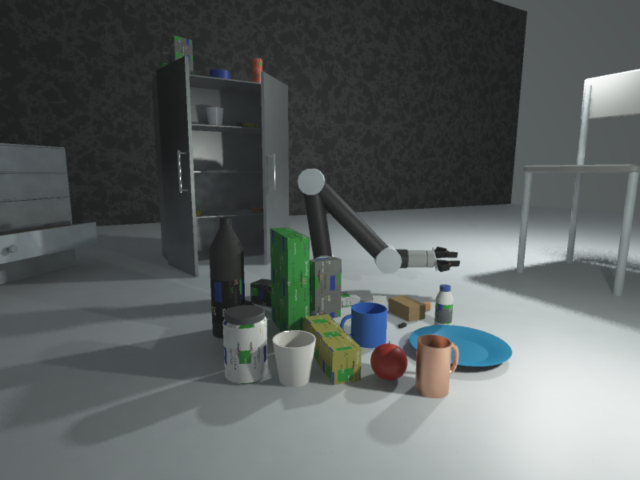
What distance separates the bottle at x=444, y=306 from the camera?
About 109.4 centimetres
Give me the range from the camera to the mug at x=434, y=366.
About 75.4 centimetres
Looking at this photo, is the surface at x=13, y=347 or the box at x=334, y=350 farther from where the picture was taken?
The surface at x=13, y=347
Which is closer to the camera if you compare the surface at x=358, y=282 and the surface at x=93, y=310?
The surface at x=93, y=310
